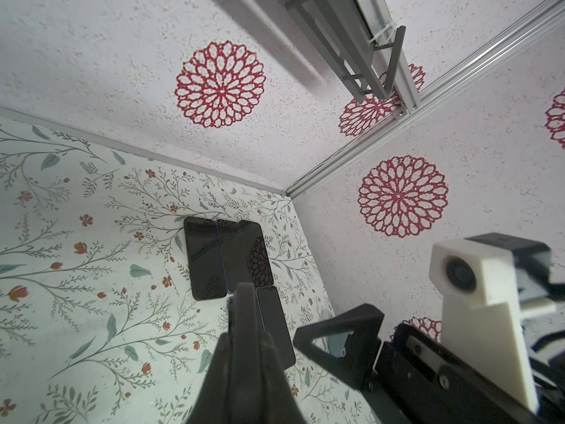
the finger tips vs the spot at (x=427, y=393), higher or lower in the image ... Higher
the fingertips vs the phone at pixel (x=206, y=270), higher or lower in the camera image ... Lower
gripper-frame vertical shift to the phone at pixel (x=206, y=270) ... Down 19 cm
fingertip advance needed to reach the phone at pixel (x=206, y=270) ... 27 cm
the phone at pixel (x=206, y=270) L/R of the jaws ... Left
